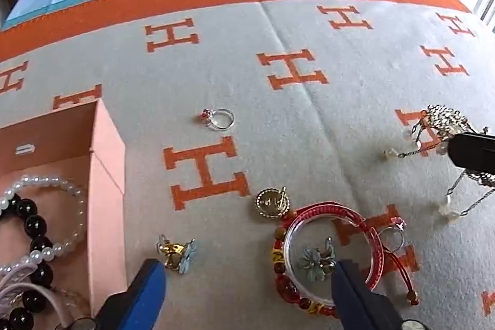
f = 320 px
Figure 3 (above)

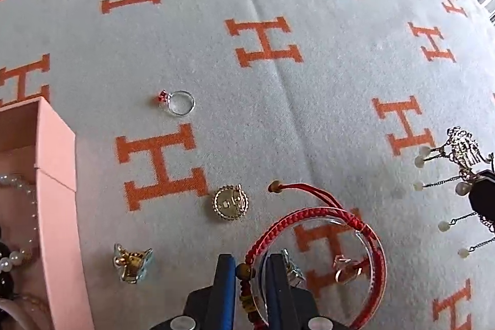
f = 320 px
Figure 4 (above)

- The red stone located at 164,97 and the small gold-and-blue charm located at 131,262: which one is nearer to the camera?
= small gold-and-blue charm
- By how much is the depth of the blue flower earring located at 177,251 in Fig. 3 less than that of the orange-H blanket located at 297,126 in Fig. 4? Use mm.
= 37
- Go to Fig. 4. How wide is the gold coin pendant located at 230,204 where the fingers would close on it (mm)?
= 20
